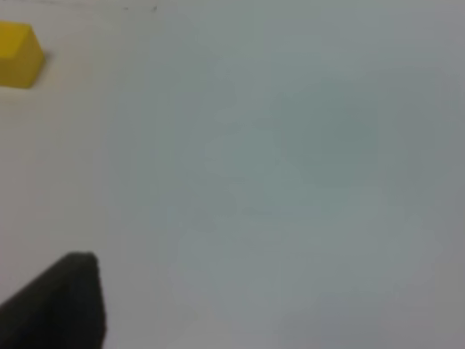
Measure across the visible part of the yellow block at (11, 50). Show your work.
True span ~ 5.3 cm
Endpoints: (8, 87), (14, 22)
Span in pixels = sqrt((14 - 8)**2 + (87 - 22)**2) = 65 px
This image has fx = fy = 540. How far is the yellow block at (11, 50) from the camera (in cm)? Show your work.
Distance from the camera = focal length * true span / span in pixels = 540 * 5.3 / 65 = 44.0 cm
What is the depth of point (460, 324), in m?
0.34
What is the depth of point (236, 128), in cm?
43.6
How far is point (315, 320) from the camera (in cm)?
34.1
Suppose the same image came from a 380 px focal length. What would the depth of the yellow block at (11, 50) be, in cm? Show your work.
Distance from the camera = focal length * true span / span in pixels = 380 * 5.3 / 65 = 31.0 cm
